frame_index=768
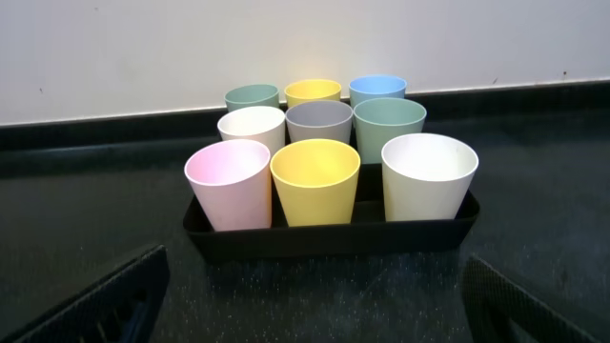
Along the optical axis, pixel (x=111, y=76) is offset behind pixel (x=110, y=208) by 133 millimetres.
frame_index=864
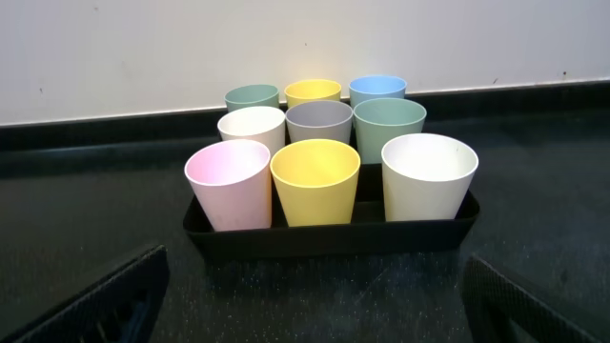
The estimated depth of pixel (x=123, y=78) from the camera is 555 millimetres.
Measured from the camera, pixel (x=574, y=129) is 520 millimetres away.
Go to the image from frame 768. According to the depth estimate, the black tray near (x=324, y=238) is 300 millimetres from the camera.
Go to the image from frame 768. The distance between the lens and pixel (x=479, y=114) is 566 millimetres.
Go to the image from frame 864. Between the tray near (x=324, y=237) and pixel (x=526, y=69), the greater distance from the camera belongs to pixel (x=526, y=69).
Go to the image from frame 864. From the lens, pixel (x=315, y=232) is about 294 millimetres away.
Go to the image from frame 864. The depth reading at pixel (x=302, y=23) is 502 millimetres.
